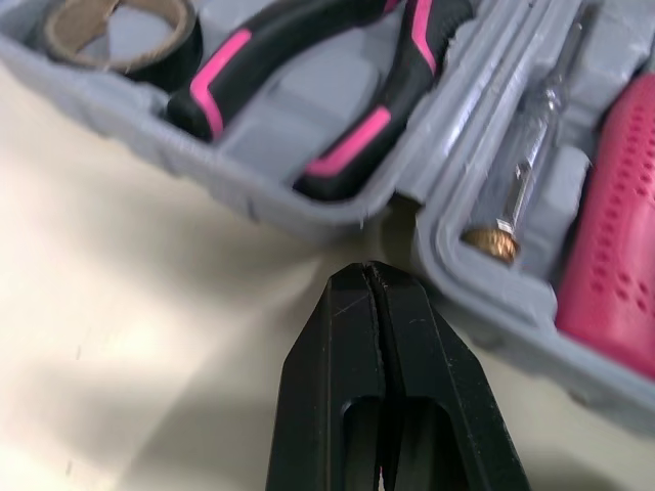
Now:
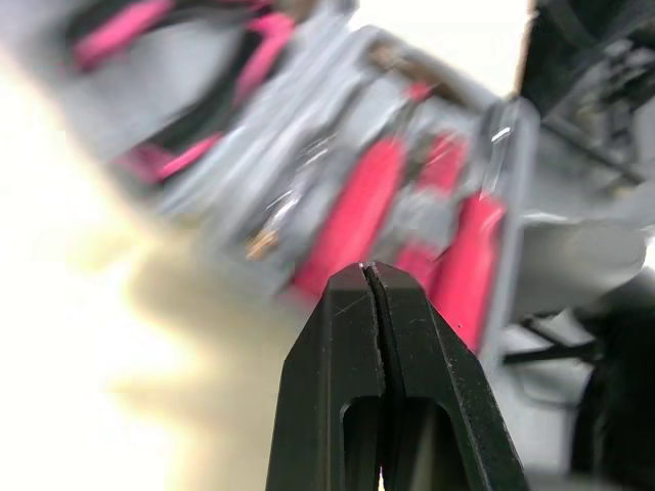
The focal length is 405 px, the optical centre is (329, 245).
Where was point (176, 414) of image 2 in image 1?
out of view
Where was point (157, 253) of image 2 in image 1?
hidden
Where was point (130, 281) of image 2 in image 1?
hidden
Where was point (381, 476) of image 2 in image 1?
on the gripper
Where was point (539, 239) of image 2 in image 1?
out of view
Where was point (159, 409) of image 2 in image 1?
out of view
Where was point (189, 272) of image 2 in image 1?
hidden
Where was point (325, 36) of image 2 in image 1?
out of view
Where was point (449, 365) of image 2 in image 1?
on the gripper
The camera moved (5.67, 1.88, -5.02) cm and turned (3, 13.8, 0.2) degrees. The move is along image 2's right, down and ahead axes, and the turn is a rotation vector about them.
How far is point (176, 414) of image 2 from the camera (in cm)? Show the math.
Match in image 1: out of view, so can't triangulate
Estimated depth ≈ 13.0 cm
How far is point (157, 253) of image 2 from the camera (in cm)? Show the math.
Match in image 1: hidden, so can't triangulate
Estimated depth ≈ 15.0 cm
